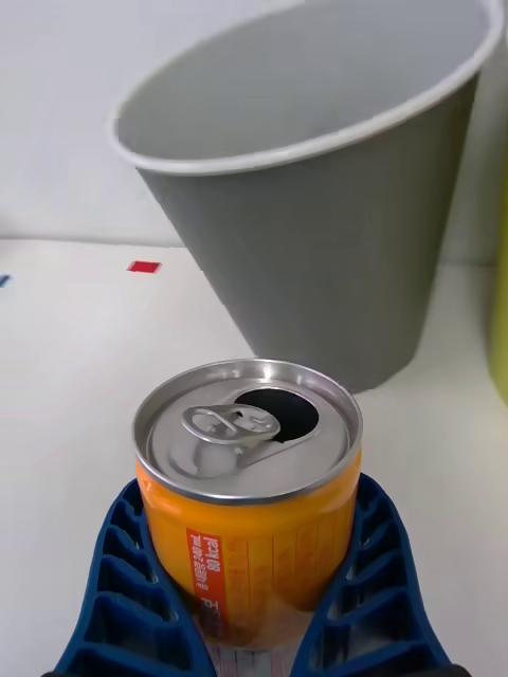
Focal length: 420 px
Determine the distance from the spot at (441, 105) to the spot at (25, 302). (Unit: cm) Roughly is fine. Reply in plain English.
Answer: I get 54 centimeters.
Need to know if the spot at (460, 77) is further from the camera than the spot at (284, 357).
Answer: No.
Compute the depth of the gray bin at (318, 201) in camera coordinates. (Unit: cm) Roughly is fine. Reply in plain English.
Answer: The depth is 18 centimeters.
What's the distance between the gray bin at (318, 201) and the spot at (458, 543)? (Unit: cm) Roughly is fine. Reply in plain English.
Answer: It's about 23 centimeters.
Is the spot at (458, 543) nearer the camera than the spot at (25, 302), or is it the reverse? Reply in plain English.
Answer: The spot at (458, 543) is in front.
